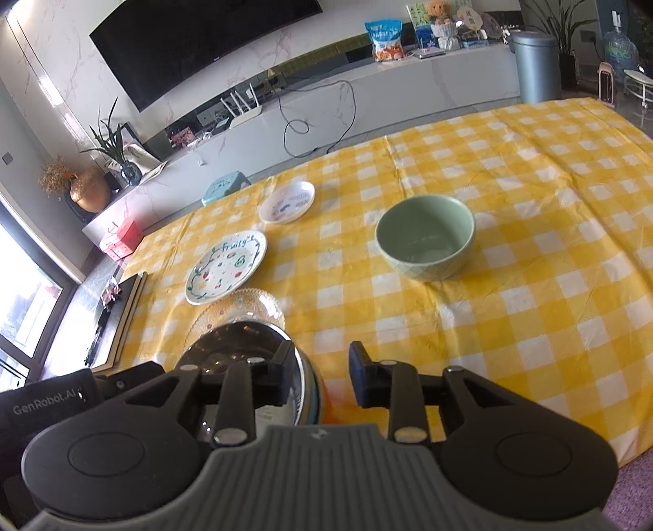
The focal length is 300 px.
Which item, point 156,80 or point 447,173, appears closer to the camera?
point 447,173

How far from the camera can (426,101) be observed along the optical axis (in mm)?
1299

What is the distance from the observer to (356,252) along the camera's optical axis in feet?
1.171

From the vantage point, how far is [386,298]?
11.81 inches

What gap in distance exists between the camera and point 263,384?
94mm

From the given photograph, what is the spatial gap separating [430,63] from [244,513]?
163.0cm

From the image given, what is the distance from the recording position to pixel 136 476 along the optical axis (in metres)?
0.038

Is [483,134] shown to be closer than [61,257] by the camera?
Yes

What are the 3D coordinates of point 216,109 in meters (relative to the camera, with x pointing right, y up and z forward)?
(-0.622, 0.978, 1.547)

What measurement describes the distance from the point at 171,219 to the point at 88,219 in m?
0.886

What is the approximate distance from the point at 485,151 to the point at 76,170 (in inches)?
101.88

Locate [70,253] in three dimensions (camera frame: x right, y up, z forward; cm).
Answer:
(-205.3, 17.4, 187.3)

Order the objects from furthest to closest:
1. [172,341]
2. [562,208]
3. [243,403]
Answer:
1. [172,341]
2. [562,208]
3. [243,403]

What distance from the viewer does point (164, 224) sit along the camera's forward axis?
176.8 centimetres

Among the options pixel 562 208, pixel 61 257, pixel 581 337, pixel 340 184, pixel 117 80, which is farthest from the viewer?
pixel 61 257

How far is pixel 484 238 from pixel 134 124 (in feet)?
6.917

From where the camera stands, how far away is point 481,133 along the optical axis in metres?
0.418

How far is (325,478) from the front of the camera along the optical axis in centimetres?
4.4

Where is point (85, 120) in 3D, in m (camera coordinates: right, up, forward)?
(-1.624, 1.066, 1.429)

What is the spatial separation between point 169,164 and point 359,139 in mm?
1111

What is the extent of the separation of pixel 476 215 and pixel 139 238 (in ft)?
6.702

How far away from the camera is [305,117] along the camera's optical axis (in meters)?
1.392

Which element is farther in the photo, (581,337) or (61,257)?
(61,257)
